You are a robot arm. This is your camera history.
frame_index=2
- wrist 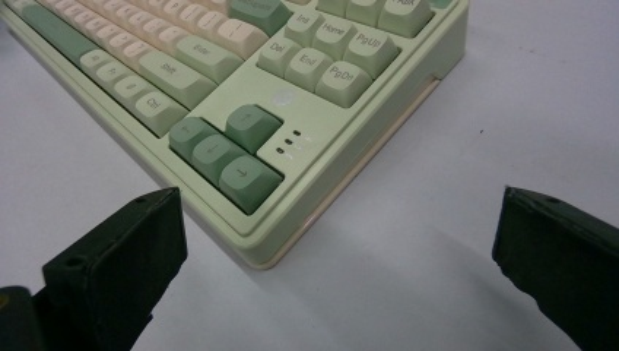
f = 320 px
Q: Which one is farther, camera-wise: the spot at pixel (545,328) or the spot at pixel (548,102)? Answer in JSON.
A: {"value": "spot at pixel (548,102)"}
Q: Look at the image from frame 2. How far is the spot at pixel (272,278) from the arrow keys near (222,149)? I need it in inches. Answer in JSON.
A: {"value_in": 2.1}
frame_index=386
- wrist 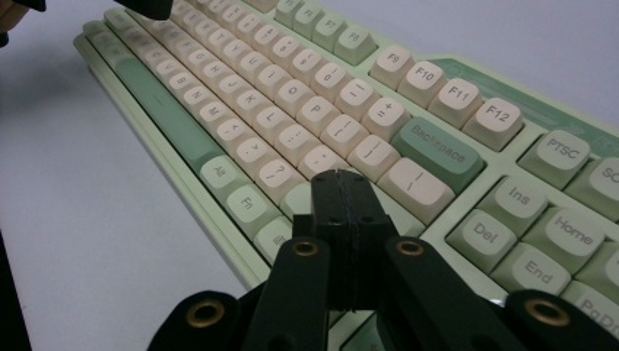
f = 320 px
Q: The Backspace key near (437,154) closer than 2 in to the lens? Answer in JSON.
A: {"value": false}
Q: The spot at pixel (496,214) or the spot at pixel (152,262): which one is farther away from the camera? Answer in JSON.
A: {"value": "spot at pixel (152,262)"}
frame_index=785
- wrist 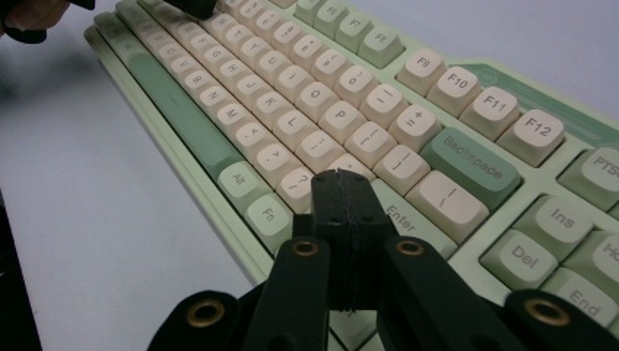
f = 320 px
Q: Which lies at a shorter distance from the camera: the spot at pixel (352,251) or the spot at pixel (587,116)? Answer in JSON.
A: {"value": "spot at pixel (352,251)"}
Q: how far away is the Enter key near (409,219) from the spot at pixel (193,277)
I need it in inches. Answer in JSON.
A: {"value_in": 4.1}
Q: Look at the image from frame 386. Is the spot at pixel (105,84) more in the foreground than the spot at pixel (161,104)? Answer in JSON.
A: {"value": false}
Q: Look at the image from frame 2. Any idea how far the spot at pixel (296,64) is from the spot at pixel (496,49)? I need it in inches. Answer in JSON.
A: {"value_in": 4.4}
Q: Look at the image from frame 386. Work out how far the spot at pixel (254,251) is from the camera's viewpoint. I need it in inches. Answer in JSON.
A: {"value_in": 5.2}
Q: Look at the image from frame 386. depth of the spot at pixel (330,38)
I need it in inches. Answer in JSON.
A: {"value_in": 7.1}
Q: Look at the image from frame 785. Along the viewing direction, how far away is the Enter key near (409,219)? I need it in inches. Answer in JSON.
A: {"value_in": 4.8}
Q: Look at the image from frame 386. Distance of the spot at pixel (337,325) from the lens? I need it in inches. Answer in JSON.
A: {"value_in": 4.2}
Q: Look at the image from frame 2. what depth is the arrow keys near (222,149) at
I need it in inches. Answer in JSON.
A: {"value_in": 4.9}
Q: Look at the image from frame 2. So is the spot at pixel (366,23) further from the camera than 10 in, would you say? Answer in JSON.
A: {"value": false}
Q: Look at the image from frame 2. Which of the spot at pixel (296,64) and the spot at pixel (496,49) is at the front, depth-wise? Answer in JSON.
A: {"value": "spot at pixel (296,64)"}
